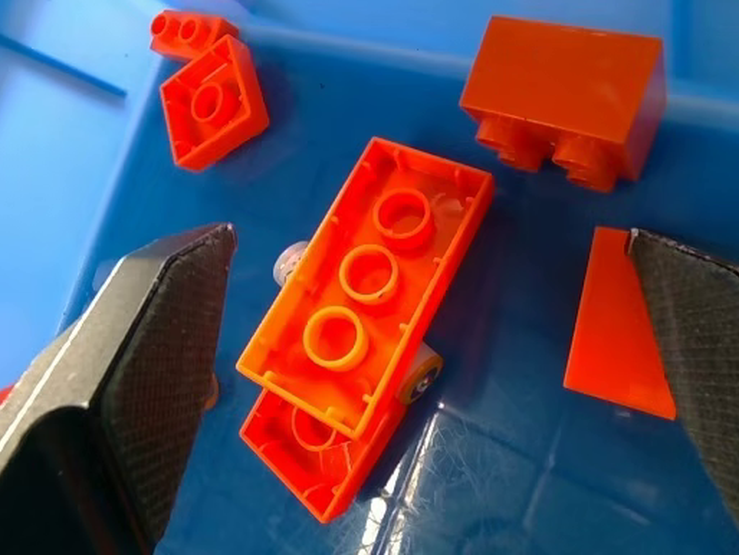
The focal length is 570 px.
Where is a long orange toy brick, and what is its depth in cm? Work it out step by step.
Pixel: (332, 347)
Edges: (299, 407), (447, 160)
Size in the image = sqrt((447 - 299)^2 + (407 - 160)^2) = 288 px
Actual size: about 6.5 cm
Distance = focal length * actual size / size in the image = 570 * 6.5 / 288 = 12.9 cm
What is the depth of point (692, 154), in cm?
12.1
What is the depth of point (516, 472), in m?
0.123
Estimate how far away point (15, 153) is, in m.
0.183
